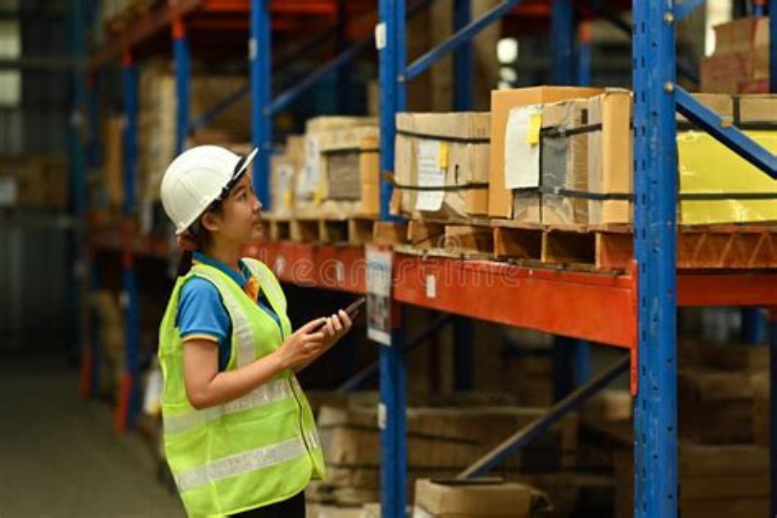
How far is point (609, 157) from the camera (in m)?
4.582
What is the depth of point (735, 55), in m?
6.381
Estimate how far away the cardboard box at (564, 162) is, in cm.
491.8
